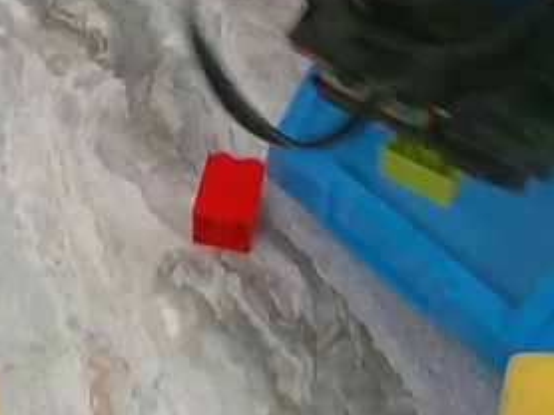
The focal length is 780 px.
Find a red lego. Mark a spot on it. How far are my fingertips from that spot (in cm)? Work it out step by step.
Where the fingertips would meet: pixel (248, 397), depth ≈ 9.3 cm
Red lego: pixel (232, 200), depth ≈ 39.9 cm
Ahead = object depth - fingertip depth = 39.9 - 9.3 = 30.6 cm
Right of the fingertips ≈ -0.5 cm
Down from the fingertips ≈ 1.5 cm
Total distance = √(ahead² + right² + down²) = √(30.6² + (-0.5)² + 1.5²) = 30.6 cm
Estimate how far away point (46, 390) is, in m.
0.365
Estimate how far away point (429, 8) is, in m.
0.197
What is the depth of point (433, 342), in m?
0.388
